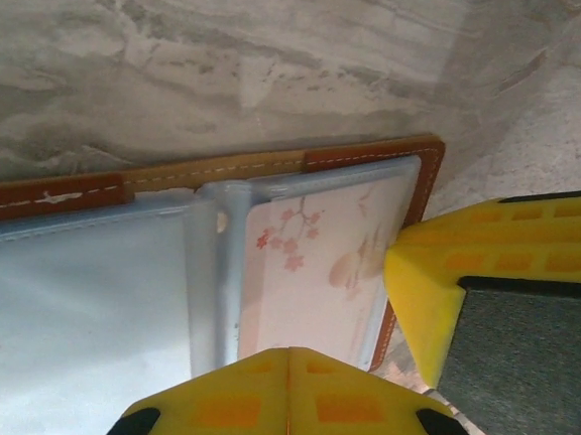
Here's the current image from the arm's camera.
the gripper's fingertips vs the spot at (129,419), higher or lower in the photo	Higher.
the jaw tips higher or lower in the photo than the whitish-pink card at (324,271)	Lower.
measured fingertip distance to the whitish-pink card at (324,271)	34 millimetres.
